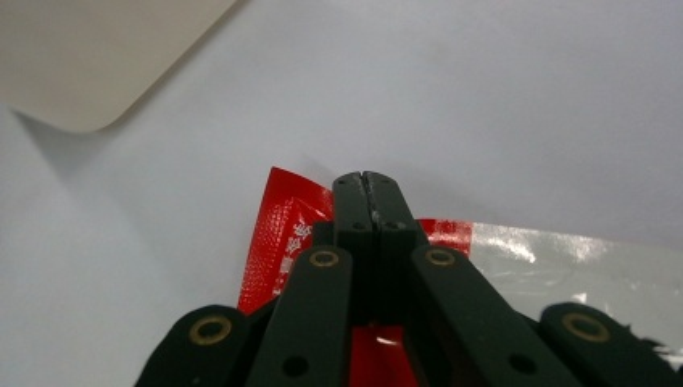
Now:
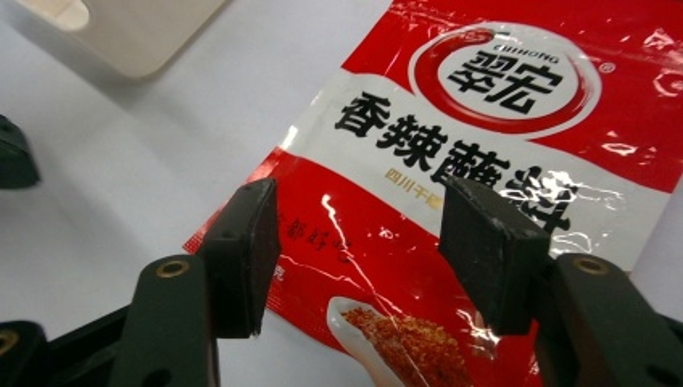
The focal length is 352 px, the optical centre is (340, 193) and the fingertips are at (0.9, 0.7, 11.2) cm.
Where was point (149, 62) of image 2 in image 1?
[104, 112]
